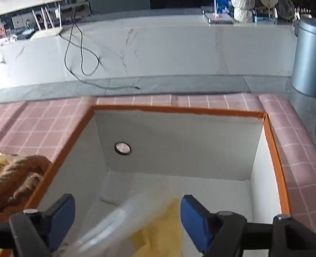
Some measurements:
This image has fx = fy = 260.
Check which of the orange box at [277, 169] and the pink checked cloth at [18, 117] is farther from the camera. pink checked cloth
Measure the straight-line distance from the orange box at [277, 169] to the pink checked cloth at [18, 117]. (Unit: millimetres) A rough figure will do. 515
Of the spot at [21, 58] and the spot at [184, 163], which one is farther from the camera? spot at [21, 58]
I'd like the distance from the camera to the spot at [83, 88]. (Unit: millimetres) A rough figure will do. 1499
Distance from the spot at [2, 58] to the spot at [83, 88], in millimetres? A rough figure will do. 605
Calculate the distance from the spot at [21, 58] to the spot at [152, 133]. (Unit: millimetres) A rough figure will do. 1488
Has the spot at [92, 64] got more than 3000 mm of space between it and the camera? No.
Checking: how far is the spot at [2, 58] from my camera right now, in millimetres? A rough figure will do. 1468
